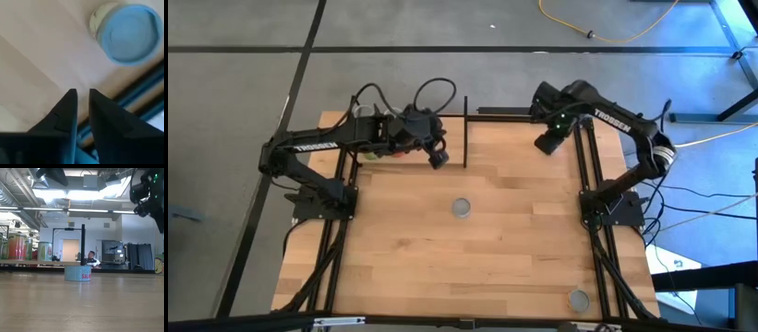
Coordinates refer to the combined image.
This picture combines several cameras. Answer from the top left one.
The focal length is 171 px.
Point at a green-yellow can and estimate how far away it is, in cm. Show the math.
Position in the image: (127, 32)
Edge pixels: (122, 63), (127, 4)
Apparent size = √((127 − 122)² + (63 − 4)²) = 59 px
Real size ≈ 6.3 cm
Depth = focal length × real size / apparent size = 171 × 6.3 / 59 = 18.3 cm
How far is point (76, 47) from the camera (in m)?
0.267
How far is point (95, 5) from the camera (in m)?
0.244
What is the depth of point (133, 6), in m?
0.165
